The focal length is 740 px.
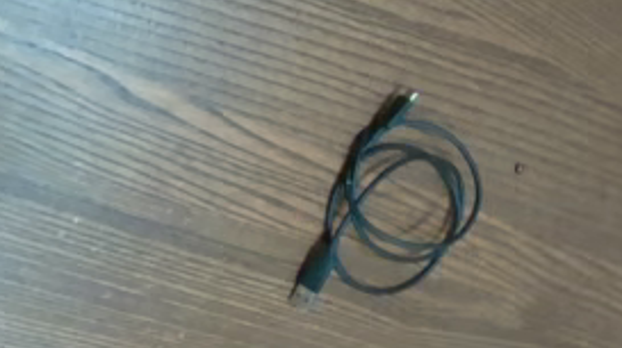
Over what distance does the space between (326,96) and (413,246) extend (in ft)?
0.419

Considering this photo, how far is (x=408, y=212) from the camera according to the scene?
0.509 m

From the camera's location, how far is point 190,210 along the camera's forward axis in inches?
16.62

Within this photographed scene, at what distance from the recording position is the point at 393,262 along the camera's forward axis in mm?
509

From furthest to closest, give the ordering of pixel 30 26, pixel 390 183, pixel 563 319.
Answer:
pixel 563 319 > pixel 390 183 > pixel 30 26

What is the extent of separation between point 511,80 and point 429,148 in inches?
3.29

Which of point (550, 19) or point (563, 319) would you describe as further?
point (563, 319)

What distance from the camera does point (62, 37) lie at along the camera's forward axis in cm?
36.7

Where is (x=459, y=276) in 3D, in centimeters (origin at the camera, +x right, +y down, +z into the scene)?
(10.3, 7.3, 54.3)

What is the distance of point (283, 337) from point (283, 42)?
185mm

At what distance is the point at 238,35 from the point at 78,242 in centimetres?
14.6

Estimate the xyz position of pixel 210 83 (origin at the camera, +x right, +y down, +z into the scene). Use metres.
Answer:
(-0.058, -0.052, 0.416)

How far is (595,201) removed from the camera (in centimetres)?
60.7

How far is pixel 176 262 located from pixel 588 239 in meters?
0.349

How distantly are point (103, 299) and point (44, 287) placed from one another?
34 mm

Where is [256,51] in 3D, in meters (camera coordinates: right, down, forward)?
(-0.033, -0.071, 0.427)

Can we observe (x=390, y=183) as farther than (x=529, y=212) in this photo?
No

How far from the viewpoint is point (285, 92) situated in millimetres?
442

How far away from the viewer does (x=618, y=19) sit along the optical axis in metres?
0.586

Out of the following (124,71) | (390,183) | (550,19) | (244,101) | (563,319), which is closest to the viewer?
(124,71)

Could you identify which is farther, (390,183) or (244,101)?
(390,183)

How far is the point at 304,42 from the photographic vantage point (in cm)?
44.3

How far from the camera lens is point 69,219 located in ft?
1.265
